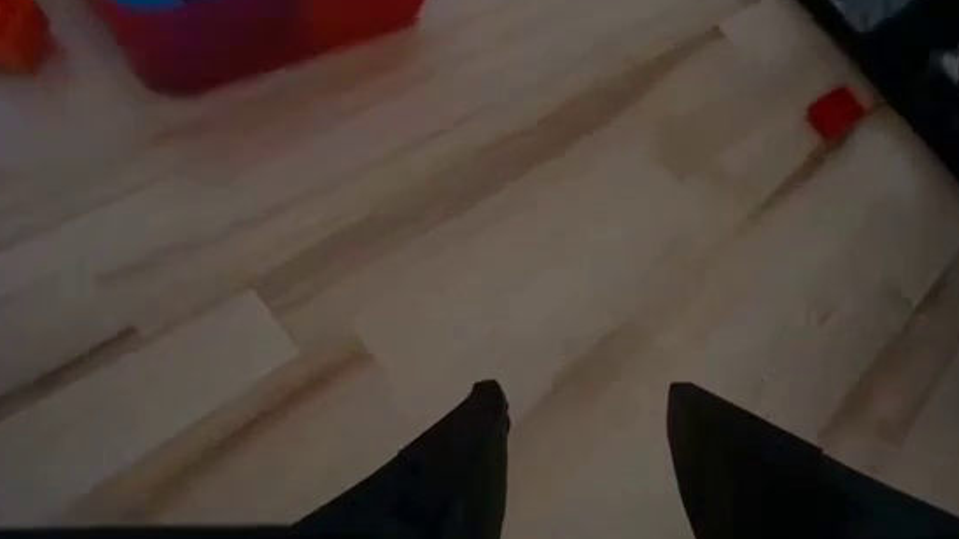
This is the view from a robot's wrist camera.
In the left-right direction, the small orange block near [14, 35] is displaced from the claw by 0.259 meters left.
The remaining forward travel before the fingers are even with the small orange block near [14, 35] is 0.195 meters.
